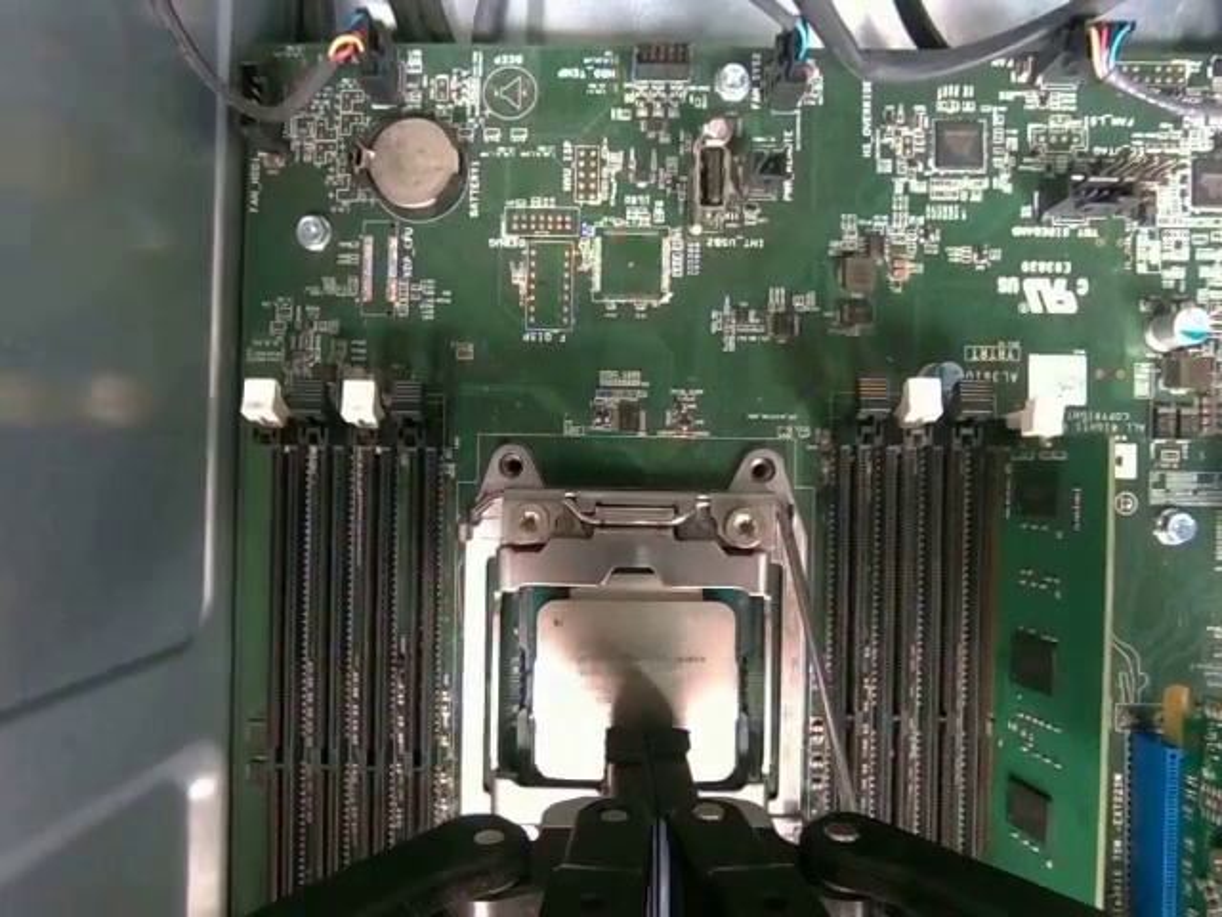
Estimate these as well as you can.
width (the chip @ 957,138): 1 centimetre.
